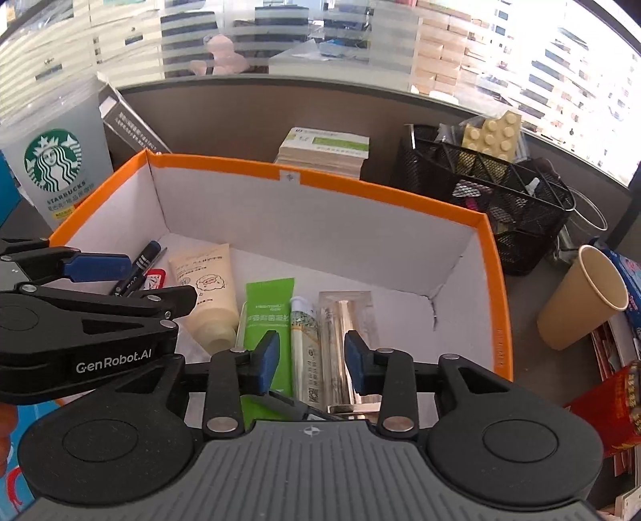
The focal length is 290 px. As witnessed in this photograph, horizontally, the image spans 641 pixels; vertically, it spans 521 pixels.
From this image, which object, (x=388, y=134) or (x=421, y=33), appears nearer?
(x=421, y=33)

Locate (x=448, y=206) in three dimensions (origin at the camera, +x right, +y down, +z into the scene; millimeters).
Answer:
(96, -41, 187)

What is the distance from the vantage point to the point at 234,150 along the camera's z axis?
0.371 metres

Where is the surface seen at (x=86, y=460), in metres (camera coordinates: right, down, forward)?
(-0.042, 0.037, 0.035)

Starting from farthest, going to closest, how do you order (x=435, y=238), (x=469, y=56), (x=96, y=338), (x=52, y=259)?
(x=469, y=56) → (x=435, y=238) → (x=52, y=259) → (x=96, y=338)

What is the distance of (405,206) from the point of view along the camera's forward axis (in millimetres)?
198

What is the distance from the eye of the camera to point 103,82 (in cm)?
21.2

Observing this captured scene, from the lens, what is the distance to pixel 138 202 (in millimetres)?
243

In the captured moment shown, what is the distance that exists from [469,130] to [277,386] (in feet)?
1.038

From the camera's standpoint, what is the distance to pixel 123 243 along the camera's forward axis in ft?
0.782

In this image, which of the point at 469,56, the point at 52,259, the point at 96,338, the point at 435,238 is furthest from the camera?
the point at 469,56

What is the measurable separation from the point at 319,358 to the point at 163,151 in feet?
0.971

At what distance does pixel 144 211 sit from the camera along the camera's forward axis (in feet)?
0.837

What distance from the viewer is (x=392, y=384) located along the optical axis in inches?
2.89

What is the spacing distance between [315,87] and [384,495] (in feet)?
1.151

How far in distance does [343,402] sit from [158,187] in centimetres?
24.3

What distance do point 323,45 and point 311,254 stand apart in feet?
0.755

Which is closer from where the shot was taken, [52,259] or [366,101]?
[52,259]

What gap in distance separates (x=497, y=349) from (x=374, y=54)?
0.992 ft

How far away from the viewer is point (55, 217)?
0.845 feet

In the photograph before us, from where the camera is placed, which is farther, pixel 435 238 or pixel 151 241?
pixel 151 241

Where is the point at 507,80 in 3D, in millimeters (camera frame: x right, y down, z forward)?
(225, -210, 233)

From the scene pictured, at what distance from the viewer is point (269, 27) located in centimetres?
25.1
